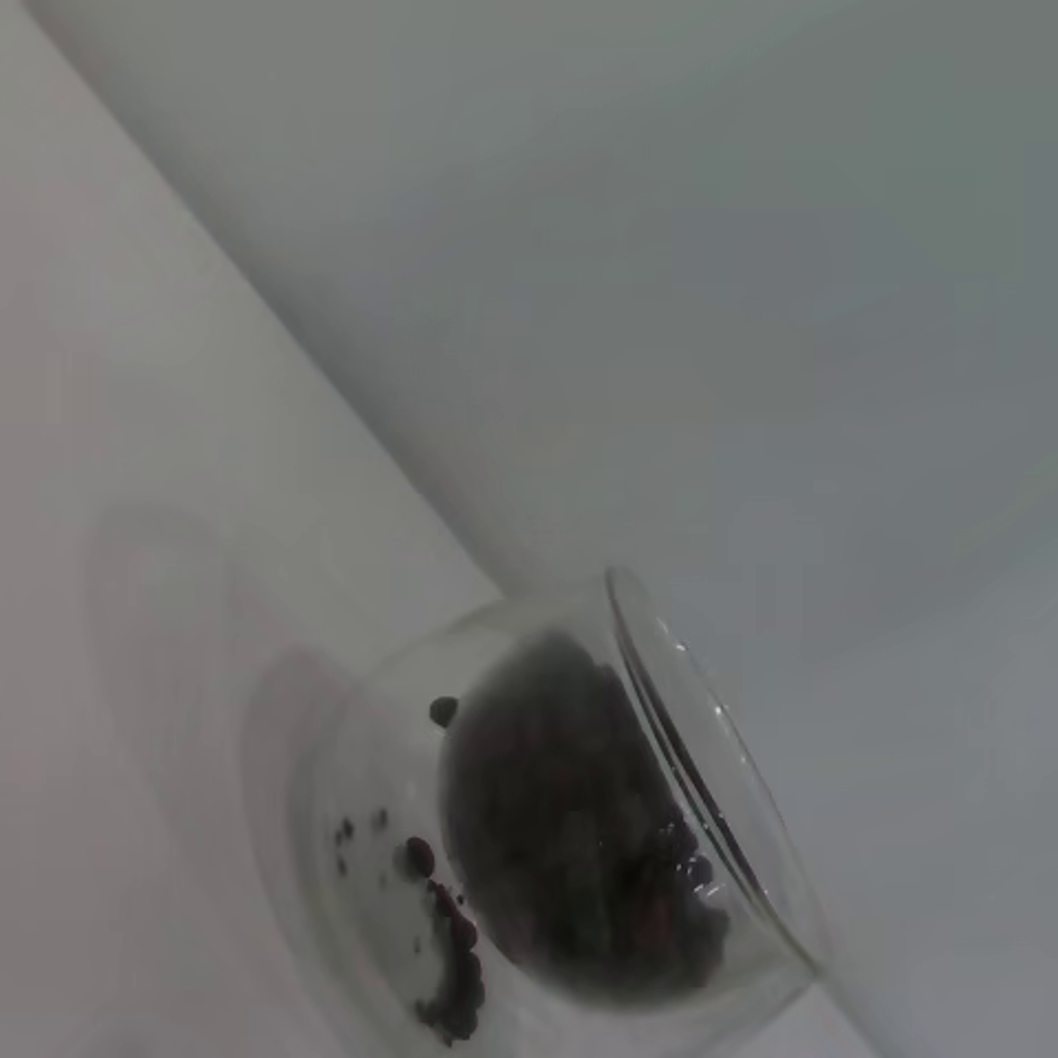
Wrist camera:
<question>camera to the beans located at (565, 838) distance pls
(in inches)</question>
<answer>about 8.9 in</answer>
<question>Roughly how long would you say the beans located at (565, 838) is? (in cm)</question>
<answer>about 6.5 cm</answer>
